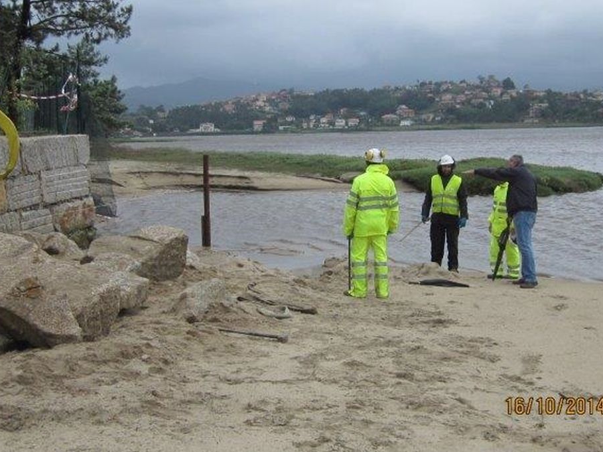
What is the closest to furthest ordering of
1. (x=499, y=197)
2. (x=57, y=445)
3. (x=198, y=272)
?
(x=57, y=445) → (x=198, y=272) → (x=499, y=197)

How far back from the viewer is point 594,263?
1485 cm

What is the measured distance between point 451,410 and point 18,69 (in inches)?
696

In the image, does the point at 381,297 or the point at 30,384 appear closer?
the point at 30,384

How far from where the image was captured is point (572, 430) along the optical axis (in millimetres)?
4987

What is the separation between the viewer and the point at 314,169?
3839cm

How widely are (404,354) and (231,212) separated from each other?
16849mm

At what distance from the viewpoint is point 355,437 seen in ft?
14.9

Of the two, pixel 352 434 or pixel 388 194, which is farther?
pixel 388 194

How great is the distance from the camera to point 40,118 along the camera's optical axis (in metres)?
15.5

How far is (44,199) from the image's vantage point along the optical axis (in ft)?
35.2

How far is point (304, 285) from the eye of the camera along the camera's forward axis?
399 inches

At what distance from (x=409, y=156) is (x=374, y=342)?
5439cm

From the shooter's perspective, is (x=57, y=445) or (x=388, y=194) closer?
(x=57, y=445)

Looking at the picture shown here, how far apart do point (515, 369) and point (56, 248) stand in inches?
190

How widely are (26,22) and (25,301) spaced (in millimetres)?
17584

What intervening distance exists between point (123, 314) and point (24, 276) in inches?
53.8

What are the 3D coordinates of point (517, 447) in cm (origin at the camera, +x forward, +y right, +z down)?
(461, 124, 128)

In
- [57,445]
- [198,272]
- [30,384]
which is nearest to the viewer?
[57,445]

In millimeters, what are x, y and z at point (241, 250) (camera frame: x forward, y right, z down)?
(15618, -1172, 483)

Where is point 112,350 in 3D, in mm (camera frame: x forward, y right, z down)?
(5773, -1355, 896)

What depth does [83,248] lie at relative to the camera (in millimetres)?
11443

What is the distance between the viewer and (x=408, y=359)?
6359mm
